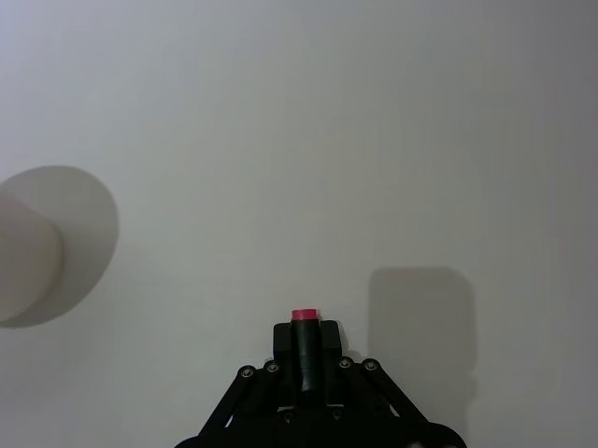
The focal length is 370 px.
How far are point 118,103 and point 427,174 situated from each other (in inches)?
7.88

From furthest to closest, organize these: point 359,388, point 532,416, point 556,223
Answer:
point 556,223, point 532,416, point 359,388

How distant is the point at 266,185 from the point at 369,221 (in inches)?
2.47

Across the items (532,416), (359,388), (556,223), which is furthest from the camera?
(556,223)

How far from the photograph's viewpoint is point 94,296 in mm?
200

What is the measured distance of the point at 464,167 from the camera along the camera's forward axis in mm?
216

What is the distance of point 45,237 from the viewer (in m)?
0.190

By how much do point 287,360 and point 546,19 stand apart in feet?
0.911

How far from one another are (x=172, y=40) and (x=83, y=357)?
8.19 inches

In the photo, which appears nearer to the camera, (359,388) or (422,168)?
(359,388)

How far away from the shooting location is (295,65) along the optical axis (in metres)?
0.242

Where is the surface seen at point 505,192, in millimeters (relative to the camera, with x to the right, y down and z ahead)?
(120, -18, 211)

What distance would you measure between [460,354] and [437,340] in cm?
1.3

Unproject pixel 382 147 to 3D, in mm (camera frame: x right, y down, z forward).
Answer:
(51, -46, 221)

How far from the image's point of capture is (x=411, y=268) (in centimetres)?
20.1

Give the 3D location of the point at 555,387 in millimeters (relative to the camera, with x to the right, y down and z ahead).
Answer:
(131, 83, 185)

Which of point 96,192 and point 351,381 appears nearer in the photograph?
point 351,381

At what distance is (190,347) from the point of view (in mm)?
192

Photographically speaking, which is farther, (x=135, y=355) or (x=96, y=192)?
(x=96, y=192)

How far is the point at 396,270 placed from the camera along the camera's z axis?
0.201 m

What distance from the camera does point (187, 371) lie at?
0.618 ft

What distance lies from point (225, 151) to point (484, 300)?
168 millimetres

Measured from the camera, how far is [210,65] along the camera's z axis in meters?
0.242
